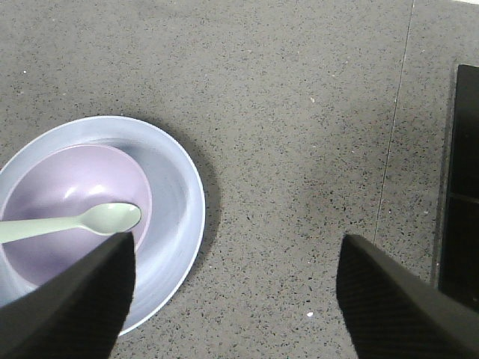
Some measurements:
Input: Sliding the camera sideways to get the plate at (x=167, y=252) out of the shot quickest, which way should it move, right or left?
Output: Right
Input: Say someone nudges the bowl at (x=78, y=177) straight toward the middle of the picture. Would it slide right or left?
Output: Right
